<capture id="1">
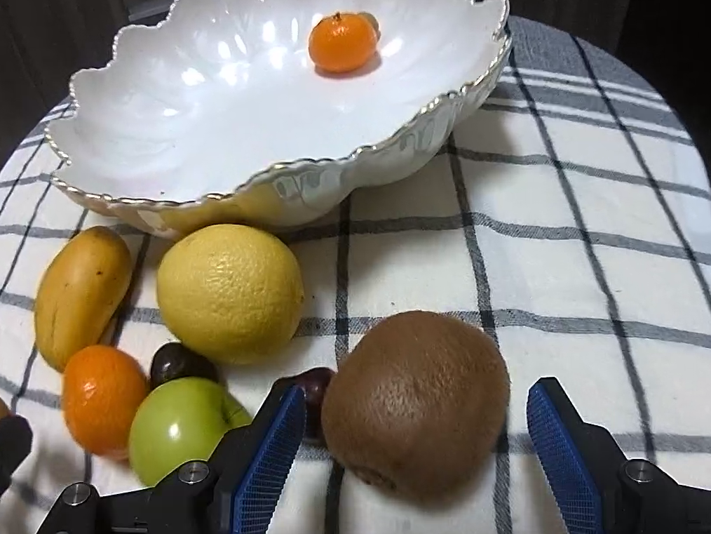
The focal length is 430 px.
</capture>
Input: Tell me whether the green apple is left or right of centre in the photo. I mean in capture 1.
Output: Left
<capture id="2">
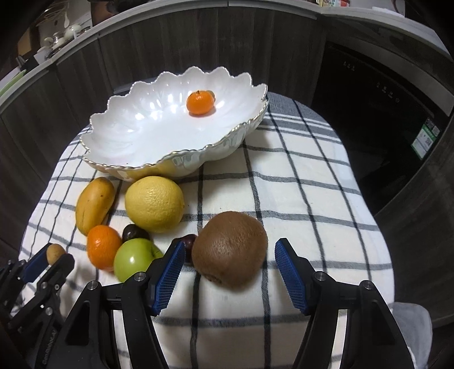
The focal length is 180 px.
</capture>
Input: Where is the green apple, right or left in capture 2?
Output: Left
